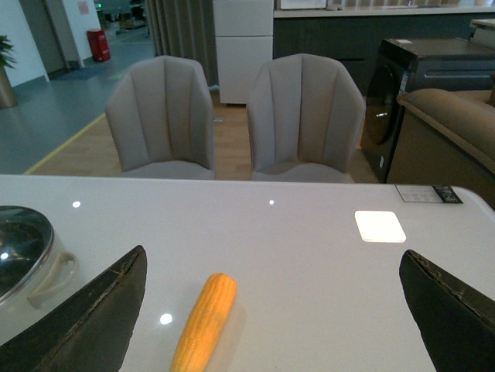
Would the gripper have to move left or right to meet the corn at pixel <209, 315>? left
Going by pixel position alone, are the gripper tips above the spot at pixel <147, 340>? yes
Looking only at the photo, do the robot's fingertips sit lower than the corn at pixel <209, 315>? no
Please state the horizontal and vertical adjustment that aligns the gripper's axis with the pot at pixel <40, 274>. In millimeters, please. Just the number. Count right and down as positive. -264, 209
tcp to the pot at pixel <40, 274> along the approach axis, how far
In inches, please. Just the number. 7.7
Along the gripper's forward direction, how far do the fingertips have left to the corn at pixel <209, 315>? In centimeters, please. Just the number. 20.0
